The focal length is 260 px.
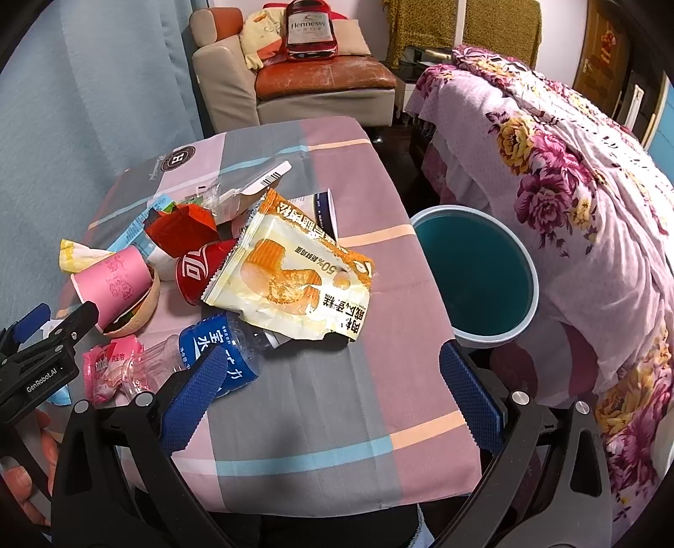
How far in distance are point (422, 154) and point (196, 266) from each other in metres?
0.919

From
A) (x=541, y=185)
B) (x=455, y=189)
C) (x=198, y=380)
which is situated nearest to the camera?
(x=198, y=380)

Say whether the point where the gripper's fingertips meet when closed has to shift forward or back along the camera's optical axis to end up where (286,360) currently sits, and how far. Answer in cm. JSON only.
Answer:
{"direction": "forward", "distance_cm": 9.1}

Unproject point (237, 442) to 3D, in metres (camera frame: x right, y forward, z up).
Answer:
(-0.083, 0.179, -0.148)

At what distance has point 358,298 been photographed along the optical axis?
8.73 inches

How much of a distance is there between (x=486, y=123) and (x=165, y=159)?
0.686m

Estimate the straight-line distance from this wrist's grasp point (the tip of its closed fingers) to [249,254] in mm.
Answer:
101

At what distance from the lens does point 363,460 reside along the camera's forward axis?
17.0cm

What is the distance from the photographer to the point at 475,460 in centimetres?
15.8

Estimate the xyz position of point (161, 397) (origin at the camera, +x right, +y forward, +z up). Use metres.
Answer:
(-0.057, 0.064, -0.041)

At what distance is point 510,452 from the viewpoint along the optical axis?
0.136ft

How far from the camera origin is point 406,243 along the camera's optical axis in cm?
28.2

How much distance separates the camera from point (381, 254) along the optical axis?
275 millimetres

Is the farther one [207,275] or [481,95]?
[481,95]

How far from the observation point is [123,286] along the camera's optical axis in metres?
0.196

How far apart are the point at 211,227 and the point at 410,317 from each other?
0.209 metres

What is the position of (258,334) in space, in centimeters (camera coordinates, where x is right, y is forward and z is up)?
(-5.9, 19.5, -4.9)

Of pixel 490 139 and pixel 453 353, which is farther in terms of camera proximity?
pixel 490 139

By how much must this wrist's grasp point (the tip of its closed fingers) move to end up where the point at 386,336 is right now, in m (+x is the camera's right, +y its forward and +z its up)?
(0.047, 0.099, -0.022)

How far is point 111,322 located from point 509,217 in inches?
24.31

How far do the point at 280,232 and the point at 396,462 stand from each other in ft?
0.701

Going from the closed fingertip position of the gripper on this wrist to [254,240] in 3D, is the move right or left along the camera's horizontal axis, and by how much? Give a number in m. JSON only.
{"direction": "left", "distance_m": 0.062}

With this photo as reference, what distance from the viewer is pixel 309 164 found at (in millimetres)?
366

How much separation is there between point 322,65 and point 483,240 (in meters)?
1.119

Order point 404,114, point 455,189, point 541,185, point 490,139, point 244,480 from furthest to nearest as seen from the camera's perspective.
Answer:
point 404,114
point 455,189
point 490,139
point 541,185
point 244,480

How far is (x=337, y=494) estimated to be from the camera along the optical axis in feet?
0.507

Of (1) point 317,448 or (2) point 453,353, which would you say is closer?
(2) point 453,353
